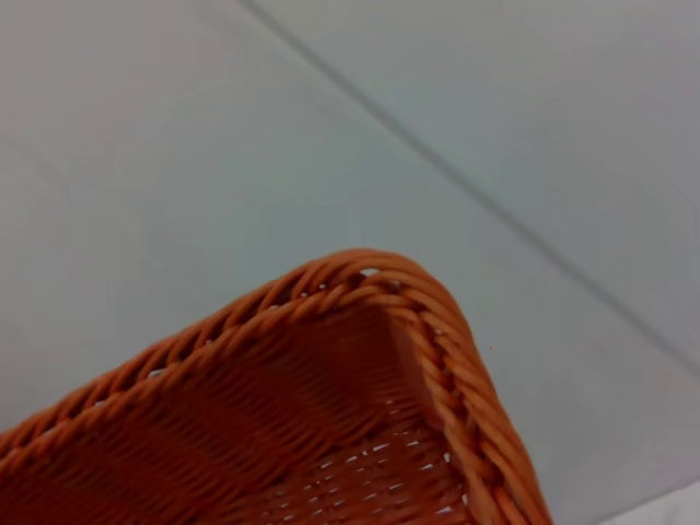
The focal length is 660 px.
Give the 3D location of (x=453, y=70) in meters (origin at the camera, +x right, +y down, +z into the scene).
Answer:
(0.051, -0.104, 0.356)

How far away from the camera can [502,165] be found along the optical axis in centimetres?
35.6

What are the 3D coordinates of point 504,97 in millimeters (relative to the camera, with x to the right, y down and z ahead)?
(78, -88, 352)

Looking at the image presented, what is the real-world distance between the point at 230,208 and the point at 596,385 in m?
0.23

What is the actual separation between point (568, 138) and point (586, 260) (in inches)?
2.57

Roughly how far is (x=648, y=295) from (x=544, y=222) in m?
0.07

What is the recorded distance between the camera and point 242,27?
37.5 centimetres

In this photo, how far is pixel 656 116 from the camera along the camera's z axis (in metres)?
0.34

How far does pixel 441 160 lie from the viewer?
1.186 ft

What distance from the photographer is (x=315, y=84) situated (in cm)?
37.1

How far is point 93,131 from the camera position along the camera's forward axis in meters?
0.40

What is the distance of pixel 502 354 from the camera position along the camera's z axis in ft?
1.20

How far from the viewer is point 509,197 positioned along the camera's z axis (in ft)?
1.17

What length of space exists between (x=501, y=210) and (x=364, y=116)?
0.09m

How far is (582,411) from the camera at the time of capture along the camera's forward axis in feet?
1.19

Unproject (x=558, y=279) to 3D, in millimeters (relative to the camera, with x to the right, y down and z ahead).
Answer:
(108, 8, 357)

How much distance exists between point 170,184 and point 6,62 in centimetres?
12.6
